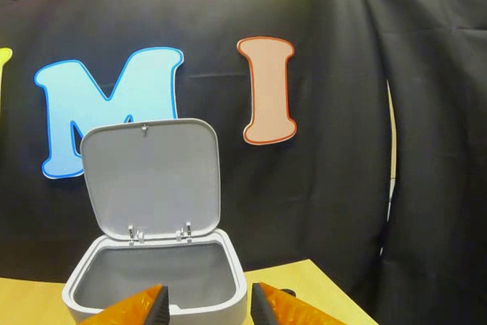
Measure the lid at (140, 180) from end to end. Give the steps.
True size ≈ 18.3 cm
Endpoints: (86, 185), (219, 175)
Apparent size = √((219 - 86)² + (185 - 175)²) = 133 px
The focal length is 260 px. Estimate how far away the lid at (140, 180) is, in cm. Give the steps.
Distance from the camera = focal length × true size / apparent size = 260 × 18.3 / 133 = 35.8 cm
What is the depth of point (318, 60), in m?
0.590
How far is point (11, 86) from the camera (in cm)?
45.6
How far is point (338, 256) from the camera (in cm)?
70.3
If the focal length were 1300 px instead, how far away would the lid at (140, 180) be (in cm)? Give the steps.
Distance from the camera = focal length × true size / apparent size = 1300 × 18.3 / 133 = 178.9 cm
